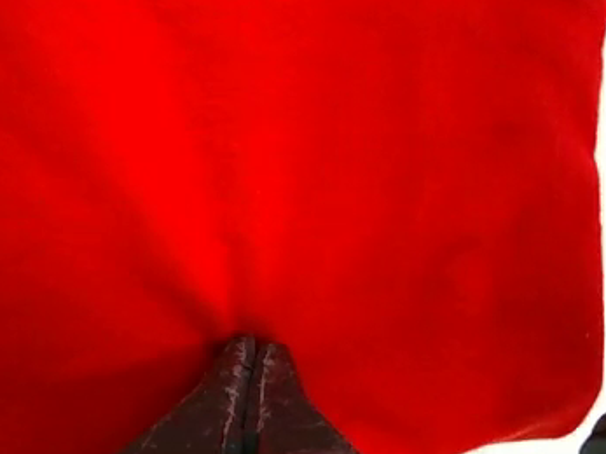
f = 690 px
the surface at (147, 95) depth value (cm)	12.2
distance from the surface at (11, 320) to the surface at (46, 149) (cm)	3.0
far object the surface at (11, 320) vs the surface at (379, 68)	surface at (379, 68)
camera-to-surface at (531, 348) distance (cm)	17.2
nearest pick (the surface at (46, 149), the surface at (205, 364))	surface at (46, 149)
